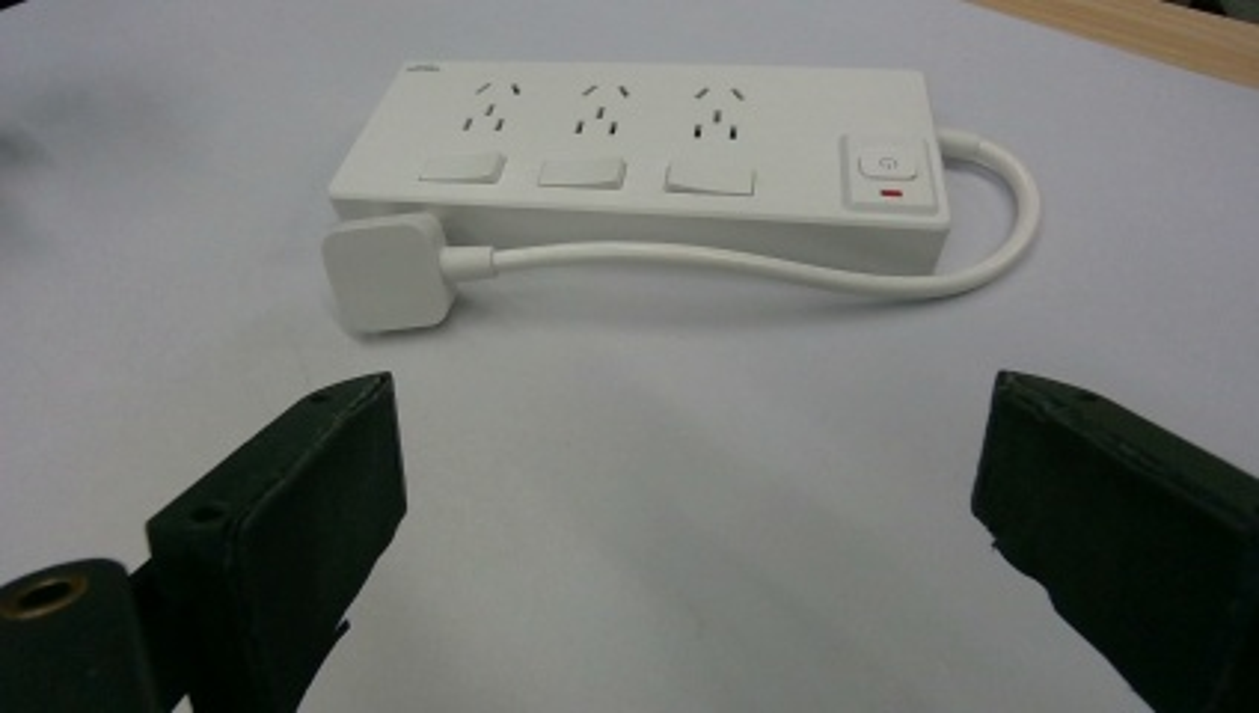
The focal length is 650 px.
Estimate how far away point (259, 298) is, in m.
0.236
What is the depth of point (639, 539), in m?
0.175
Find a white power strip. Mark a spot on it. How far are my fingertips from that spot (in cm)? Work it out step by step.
Where the fingertips would meet: pixel (679, 393), depth ≈ 11.2 cm
White power strip: pixel (746, 170), depth ≈ 21.7 cm
Ahead = object depth − fingertip depth = 21.7 − 11.2 = 10.5 cm
Right of the fingertips ≈ 3.1 cm
Down from the fingertips ≈ -6.9 cm
Straight-line distance = √(ahead² + right² + down²) = √(10.5² + 3.1² + (-6.9)²) = 12.9 cm
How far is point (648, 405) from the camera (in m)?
0.199
